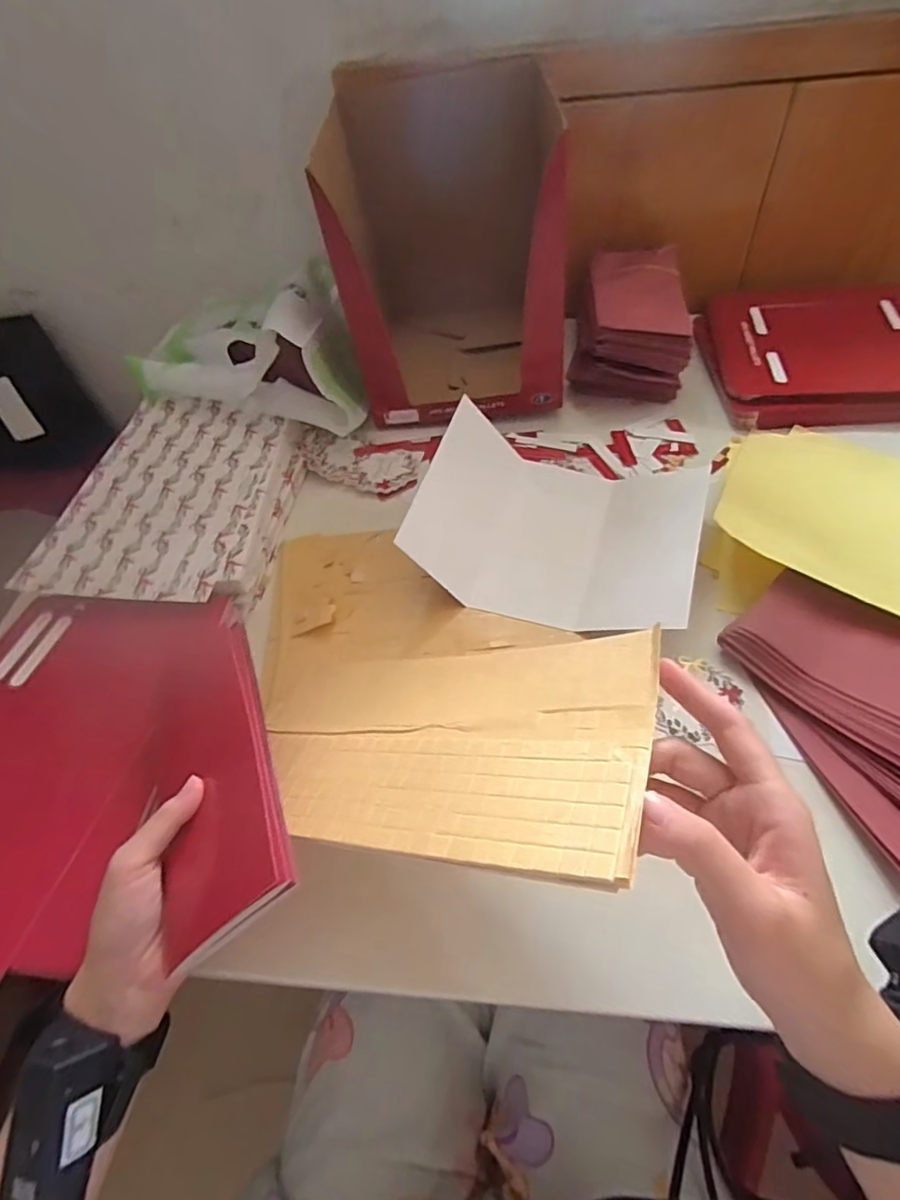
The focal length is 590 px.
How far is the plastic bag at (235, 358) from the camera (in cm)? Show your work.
Edges: (129, 363), (357, 363)
Actual size ~ 24.8 cm
Apparent size = 357 - 129 = 228 px
Distance = focal length * actual size / apparent size = 590 * 24.8 / 228 = 64.2 cm
